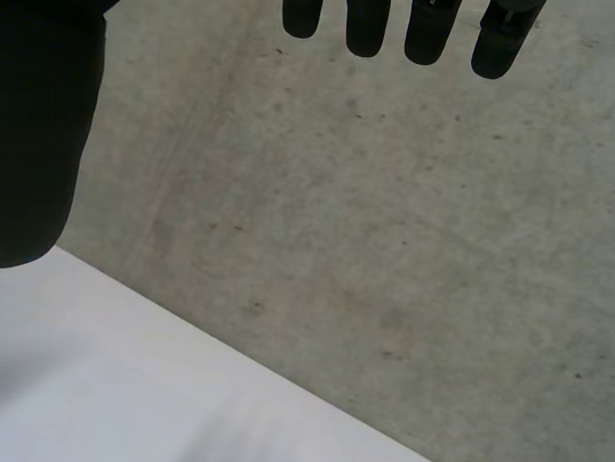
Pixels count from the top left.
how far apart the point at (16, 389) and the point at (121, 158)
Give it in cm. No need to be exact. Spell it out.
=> thirty-nine centimetres
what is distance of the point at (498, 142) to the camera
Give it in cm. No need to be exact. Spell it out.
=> sixty-one centimetres
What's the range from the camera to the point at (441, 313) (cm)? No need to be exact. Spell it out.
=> sixty-five centimetres
